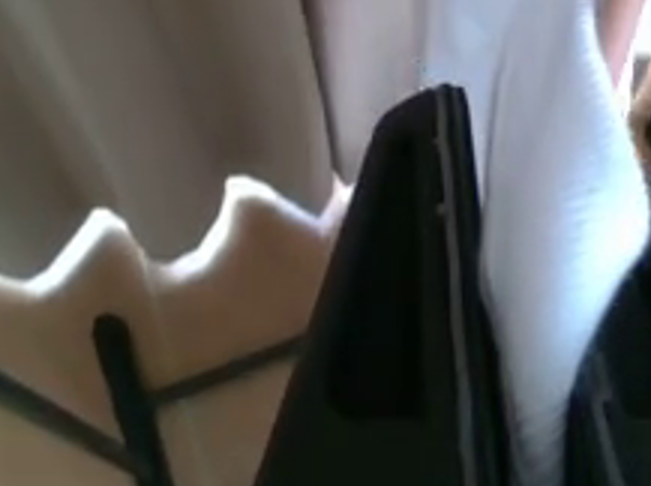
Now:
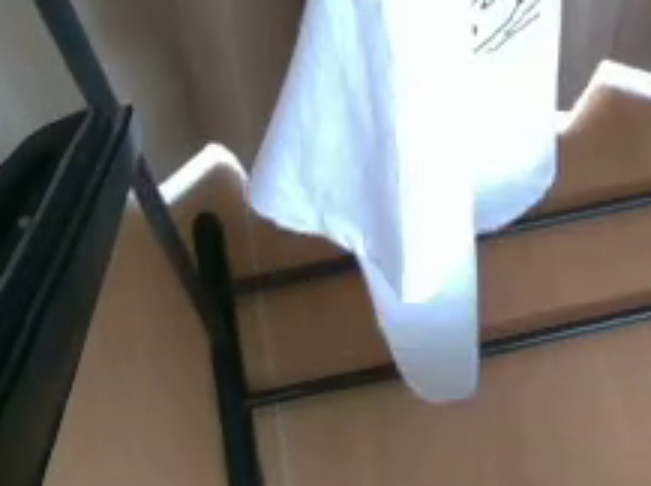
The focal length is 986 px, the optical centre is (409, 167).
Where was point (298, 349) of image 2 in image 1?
[236, 458]
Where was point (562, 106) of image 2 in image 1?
hidden
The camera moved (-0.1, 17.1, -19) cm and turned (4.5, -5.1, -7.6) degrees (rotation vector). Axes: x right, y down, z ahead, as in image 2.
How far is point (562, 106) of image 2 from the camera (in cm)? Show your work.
Match in image 1: hidden, so can't triangulate
Depth by eye ~ 149.1 cm
